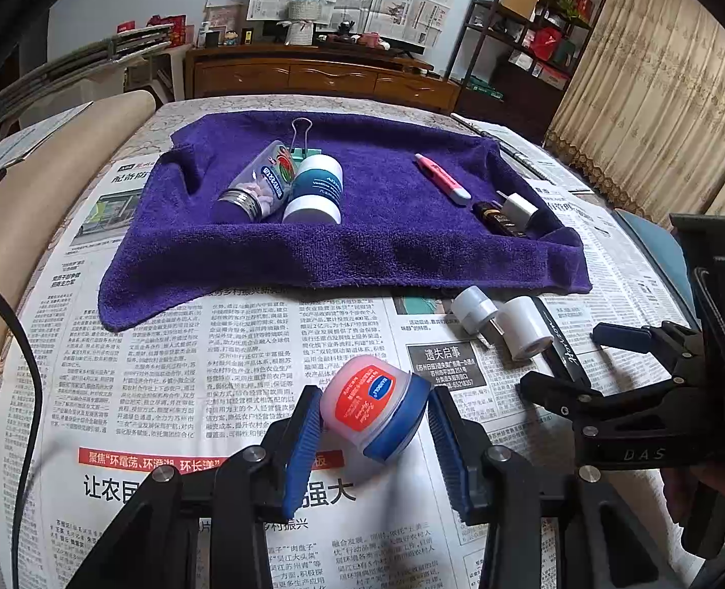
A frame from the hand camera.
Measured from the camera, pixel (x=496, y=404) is 15.3cm away.
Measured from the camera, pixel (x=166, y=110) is 36.3cm away.
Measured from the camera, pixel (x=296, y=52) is 147.6cm away.
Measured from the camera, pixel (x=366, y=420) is 9.5cm away.
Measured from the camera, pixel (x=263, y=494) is 6.2cm away.
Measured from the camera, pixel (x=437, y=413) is 9.2cm away.
